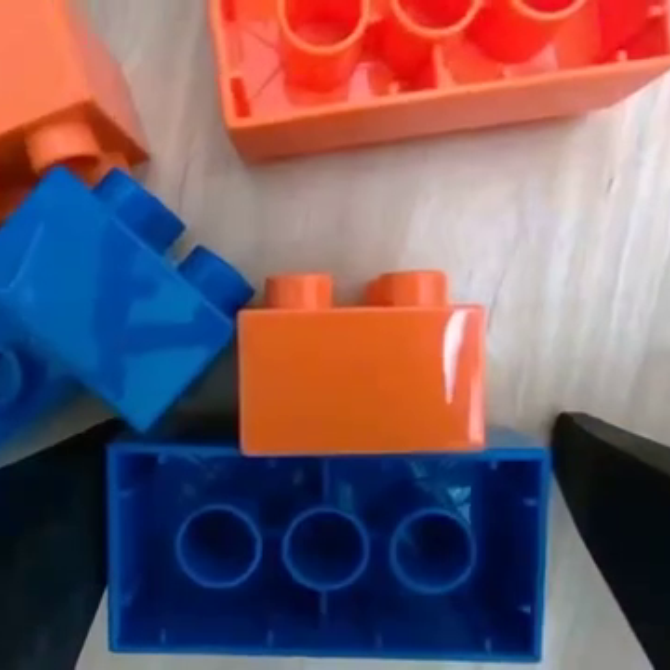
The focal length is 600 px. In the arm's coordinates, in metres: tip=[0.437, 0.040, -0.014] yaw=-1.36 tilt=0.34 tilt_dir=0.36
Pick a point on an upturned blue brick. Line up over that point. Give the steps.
Upturned blue brick: pixel (328, 551)
Going straight down, the gripper lands at: (357, 439)
Gap right in the picture ≈ -0.004 m
Gap up in the picture ≈ -0.011 m
Picture right, in the arm's axes = (cos(yaw), sin(yaw)) = (cos(-1.36), sin(-1.36)) = (0.209, -0.978)
Picture up, in the arm's axes = (-sin(yaw), cos(yaw)) = (0.978, 0.209)
Move = gap right × picture right + gap up × picture up = -0.004 × (0.209, -0.978) + (-0.011) × (0.978, 0.209) = (-0.012, 0.002) m
New position = tip + move = (0.437, 0.040) + (-0.012, 0.002) = (0.425, 0.042) m
Length of the move = √((-0.012)² + 0.002²) = 0.012 m
Lined up before the move (within 0.02 m)? 0.012 < 0.02, so yes
